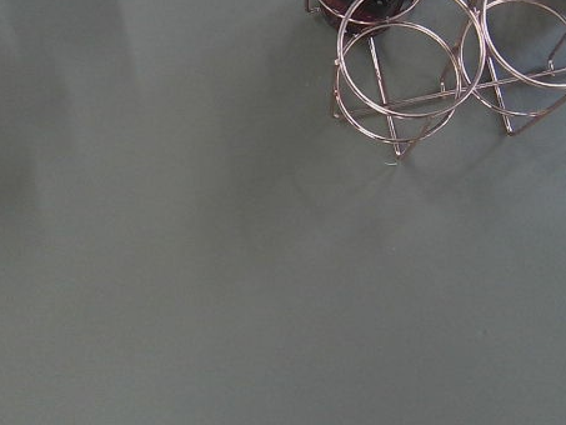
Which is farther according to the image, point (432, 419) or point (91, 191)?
point (91, 191)

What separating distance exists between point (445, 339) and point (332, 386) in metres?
0.088

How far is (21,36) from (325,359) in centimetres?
34.8

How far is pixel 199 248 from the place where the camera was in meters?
0.441

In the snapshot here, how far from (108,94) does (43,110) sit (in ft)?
0.170

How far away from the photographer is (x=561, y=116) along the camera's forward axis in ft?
1.443

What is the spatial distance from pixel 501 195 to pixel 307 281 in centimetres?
16.1

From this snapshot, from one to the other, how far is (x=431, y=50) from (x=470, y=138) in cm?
7.7

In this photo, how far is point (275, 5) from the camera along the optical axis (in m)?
0.465

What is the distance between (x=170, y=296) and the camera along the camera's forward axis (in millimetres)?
437

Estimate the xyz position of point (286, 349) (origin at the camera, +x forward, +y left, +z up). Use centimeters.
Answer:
(42.7, -0.3, -9.9)

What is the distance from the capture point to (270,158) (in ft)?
1.469

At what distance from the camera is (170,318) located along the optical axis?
1.426ft

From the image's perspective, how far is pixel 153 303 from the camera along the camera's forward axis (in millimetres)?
437

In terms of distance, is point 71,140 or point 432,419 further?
point 71,140

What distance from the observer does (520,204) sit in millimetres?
432

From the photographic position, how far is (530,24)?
45.1cm

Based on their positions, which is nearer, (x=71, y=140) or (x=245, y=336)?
(x=245, y=336)

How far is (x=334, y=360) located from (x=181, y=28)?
11.19 inches

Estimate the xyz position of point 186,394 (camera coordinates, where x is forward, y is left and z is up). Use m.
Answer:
(0.427, 0.069, -0.130)

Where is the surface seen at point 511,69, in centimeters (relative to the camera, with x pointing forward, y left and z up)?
(32.9, -13.3, 8.3)
